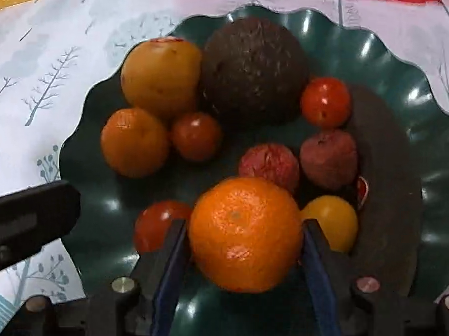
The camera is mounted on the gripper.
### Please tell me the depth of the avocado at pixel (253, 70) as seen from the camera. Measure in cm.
Roughly 14.6 centimeters from the viewpoint.

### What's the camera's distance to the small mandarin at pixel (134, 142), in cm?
15.3 centimeters or so.

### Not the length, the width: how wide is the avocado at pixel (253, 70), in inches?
Looks like 2.3 inches.

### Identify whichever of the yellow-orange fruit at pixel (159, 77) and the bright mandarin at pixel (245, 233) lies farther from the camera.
The yellow-orange fruit.

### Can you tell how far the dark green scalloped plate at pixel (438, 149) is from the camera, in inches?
That's 6.1 inches.

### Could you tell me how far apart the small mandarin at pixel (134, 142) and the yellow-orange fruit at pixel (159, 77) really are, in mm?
Just about 37 millimeters.

